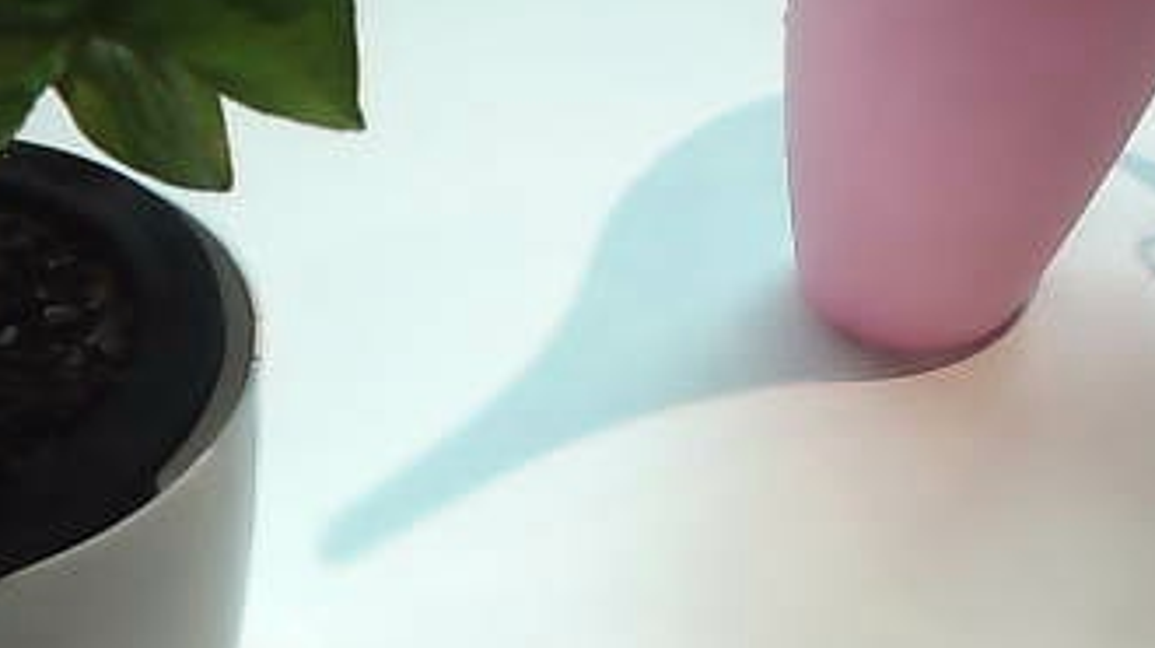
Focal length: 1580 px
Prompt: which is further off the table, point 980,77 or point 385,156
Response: Point 980,77

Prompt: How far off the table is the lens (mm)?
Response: About 325 mm

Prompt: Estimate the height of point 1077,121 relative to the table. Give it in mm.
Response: About 103 mm

